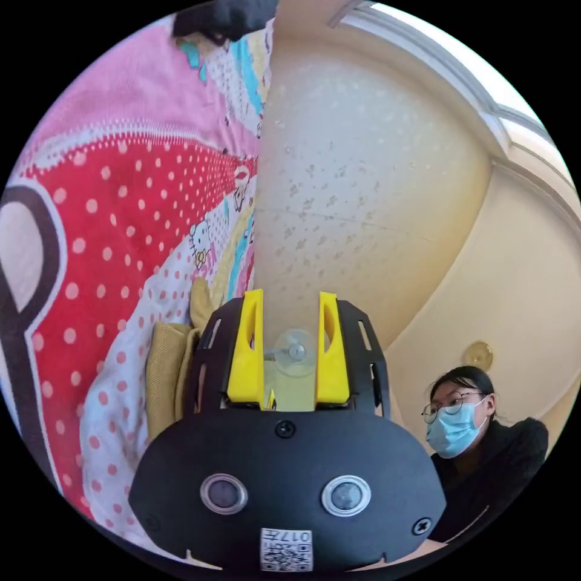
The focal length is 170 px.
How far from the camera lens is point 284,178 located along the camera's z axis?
86.5cm

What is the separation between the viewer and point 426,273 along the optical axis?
151.7 centimetres

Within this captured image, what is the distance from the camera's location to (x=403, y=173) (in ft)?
2.77

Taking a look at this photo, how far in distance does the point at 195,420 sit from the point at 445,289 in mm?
2465

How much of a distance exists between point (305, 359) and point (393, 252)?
1178 millimetres

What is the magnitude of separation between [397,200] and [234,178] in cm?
115.7

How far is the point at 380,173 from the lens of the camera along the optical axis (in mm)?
856

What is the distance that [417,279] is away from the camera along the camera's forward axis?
155.5cm

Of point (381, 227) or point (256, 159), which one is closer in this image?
point (256, 159)

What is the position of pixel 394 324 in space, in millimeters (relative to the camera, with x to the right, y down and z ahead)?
(1412, 372, 2107)

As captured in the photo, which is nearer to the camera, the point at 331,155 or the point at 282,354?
the point at 331,155

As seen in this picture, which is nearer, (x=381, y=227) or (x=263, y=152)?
(x=263, y=152)

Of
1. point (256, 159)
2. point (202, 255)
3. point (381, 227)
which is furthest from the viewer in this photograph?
point (381, 227)

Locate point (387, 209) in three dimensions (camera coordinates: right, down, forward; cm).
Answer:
(68.4, -63.6, 103.7)

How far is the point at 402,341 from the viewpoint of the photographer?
91.69 inches

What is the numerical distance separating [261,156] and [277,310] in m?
1.26

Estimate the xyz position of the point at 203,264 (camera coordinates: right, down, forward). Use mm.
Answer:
(-149, -55, 258)

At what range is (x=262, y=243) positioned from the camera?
1147 mm

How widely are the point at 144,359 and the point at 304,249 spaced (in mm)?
1200

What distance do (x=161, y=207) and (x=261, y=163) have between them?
94.5 centimetres

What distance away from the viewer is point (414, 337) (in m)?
2.10

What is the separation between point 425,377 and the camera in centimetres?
184.5

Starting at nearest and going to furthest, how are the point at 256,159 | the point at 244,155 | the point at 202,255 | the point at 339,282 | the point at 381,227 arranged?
1. the point at 202,255
2. the point at 244,155
3. the point at 256,159
4. the point at 381,227
5. the point at 339,282
